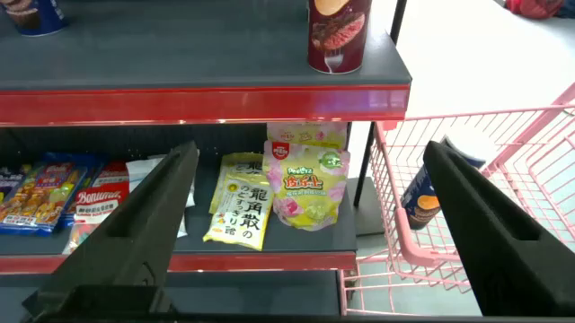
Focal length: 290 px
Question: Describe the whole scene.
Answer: Two dark gripper fingers reach toward dark shelves with red front edges. The shelves hold colorful snack packets and cylindrical containers. To the right is a pink wire basket or cart on a light floor, with a container in it.

Question: How far from the camera would you say the dark blue cylindrical chip can at <422, 194> is? (Unit: centimeters)
Answer: ~49.5 cm

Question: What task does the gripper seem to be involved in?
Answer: It seems to be moving snack items between the store-style shelves and the shopping cart.

Question: Depth of the spot at pixel <467, 87> from the viewer? (Unit: centimeters)
Answer: ~201.5 cm

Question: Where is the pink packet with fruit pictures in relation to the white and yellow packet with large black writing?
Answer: The pink packet is next to the white and yellow packet, on its right.

